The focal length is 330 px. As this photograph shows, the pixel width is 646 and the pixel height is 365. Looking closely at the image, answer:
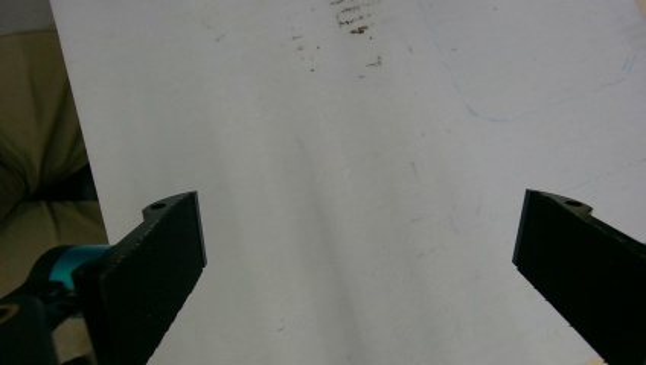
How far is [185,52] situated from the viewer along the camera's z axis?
0.891 feet

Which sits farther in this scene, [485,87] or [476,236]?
[485,87]

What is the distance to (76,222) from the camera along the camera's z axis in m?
0.38

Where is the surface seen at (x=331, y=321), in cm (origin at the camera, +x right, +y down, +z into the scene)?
(0.6, 10.1, 23.7)

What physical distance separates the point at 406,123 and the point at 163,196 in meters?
0.20

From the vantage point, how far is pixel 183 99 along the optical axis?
0.865 ft

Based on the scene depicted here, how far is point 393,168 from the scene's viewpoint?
0.866 ft

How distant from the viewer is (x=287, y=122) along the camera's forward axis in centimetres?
26.6

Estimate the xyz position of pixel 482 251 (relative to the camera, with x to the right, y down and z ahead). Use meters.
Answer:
(0.123, 0.054, 0.255)

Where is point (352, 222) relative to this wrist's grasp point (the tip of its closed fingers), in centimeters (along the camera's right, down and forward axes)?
(1.4, 2.5, 14.0)

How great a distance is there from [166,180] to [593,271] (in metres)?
0.25

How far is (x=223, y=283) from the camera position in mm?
238

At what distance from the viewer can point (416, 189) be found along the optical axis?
26.2cm

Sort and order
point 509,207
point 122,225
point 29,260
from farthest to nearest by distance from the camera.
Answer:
point 29,260 → point 509,207 → point 122,225

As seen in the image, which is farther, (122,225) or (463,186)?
(463,186)

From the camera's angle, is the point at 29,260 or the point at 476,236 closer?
the point at 476,236

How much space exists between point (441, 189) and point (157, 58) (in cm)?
25.3

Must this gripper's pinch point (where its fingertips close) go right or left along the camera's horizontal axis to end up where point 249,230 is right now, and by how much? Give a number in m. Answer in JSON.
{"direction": "left", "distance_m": 0.063}

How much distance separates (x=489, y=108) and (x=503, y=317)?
167mm

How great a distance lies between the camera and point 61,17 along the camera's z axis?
27.1 cm

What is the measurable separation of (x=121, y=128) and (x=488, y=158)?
294 mm

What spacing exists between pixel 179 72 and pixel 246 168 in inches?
3.87

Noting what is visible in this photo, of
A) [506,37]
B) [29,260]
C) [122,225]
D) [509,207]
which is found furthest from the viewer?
[29,260]

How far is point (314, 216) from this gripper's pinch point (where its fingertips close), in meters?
0.14

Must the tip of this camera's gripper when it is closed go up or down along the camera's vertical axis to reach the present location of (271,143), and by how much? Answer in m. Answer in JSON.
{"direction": "up", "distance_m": 0.037}

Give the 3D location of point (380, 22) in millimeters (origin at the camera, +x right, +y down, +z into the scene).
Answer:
(50, -140, 289)

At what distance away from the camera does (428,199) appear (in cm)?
26.0
